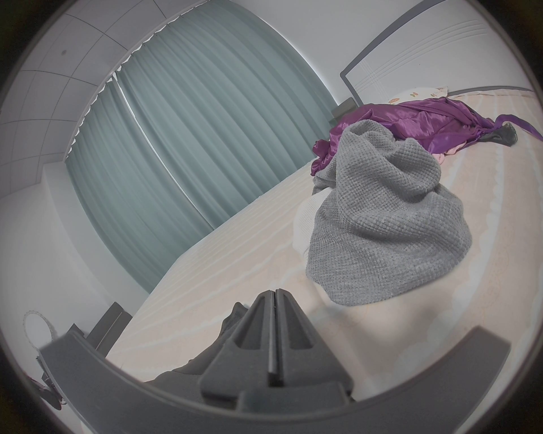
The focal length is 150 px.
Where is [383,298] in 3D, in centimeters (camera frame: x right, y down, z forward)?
(8.4, 6.2, 8.5)

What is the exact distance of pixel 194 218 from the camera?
4.598ft

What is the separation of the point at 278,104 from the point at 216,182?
934mm

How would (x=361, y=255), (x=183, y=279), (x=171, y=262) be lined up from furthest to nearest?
(x=171, y=262)
(x=183, y=279)
(x=361, y=255)

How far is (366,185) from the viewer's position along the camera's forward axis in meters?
0.113

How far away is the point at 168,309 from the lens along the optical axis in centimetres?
33.0

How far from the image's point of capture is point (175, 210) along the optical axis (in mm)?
1357

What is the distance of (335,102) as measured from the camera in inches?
44.60

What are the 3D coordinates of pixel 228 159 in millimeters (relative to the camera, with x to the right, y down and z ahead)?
(-392, -524, 1254)

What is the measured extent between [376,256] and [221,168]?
4.533ft

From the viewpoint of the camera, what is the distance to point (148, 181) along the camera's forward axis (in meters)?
1.232

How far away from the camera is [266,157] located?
1.284 metres

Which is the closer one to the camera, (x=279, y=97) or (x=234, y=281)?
(x=234, y=281)

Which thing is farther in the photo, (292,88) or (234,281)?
(292,88)

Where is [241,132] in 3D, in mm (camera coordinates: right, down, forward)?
(-270, -758, 1189)

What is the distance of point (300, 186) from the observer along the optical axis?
1.780 feet

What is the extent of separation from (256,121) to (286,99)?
369 mm

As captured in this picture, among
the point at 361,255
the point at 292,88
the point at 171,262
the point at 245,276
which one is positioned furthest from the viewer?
the point at 171,262

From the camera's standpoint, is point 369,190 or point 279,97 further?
point 279,97

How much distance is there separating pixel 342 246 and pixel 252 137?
1.341m

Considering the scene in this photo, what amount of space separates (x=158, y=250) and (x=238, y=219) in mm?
1447

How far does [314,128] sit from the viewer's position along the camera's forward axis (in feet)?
4.134

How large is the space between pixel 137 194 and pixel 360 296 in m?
1.965
